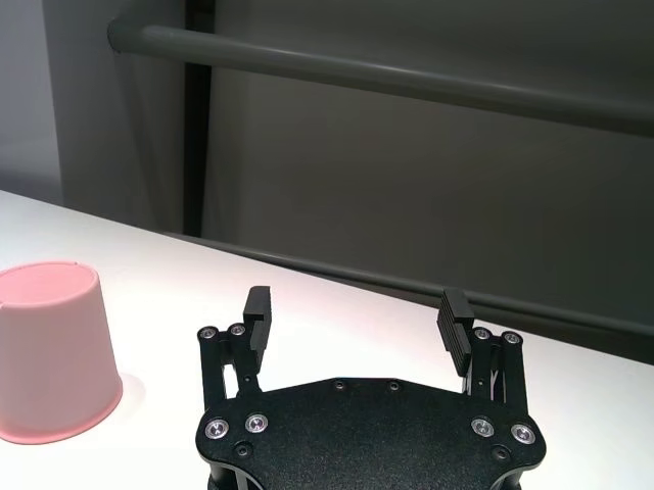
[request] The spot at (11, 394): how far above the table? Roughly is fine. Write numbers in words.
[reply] three centimetres
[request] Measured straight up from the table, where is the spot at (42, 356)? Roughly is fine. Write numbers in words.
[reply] six centimetres
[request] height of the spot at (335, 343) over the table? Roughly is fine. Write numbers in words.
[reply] zero centimetres
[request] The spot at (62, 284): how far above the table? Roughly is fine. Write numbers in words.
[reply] nine centimetres
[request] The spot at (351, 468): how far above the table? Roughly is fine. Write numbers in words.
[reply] twelve centimetres
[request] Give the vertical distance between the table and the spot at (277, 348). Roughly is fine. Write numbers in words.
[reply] zero centimetres
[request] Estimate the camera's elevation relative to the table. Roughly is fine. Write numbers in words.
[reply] twenty-one centimetres
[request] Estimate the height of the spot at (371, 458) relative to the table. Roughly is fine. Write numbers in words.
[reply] twelve centimetres
